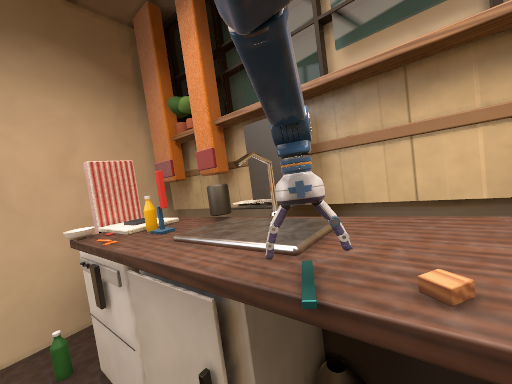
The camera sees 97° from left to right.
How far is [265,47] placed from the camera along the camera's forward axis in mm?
257

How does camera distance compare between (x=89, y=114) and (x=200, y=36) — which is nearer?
(x=200, y=36)

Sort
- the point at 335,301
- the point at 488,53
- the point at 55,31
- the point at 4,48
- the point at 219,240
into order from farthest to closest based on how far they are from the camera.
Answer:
the point at 55,31, the point at 4,48, the point at 488,53, the point at 219,240, the point at 335,301

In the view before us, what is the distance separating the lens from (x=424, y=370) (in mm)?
781

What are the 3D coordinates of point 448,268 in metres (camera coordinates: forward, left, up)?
(0.428, -0.362, -0.144)

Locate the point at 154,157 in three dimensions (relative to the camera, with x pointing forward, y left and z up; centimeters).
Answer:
(263.7, 117.4, 39.9)

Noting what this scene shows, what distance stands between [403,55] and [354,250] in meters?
1.040

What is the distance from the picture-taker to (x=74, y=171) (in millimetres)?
2048

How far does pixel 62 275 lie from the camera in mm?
1935

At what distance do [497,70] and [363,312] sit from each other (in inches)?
52.04

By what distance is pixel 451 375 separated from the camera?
0.735 meters

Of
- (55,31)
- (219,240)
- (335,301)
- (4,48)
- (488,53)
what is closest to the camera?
(335,301)

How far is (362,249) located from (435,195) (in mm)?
905

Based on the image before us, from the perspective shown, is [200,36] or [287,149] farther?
[200,36]

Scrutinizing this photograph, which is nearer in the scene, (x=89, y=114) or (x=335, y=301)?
(x=335, y=301)

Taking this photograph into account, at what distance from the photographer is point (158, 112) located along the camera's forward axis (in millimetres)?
2302

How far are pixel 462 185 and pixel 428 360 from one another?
116.9cm

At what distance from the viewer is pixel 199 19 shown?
6.056 ft

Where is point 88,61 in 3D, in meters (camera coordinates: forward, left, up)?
(2.190, 1.610, 1.254)

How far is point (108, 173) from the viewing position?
5.247ft

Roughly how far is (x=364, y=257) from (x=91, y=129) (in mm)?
2562

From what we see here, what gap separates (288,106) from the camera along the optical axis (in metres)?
0.343

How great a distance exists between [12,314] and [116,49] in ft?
8.313
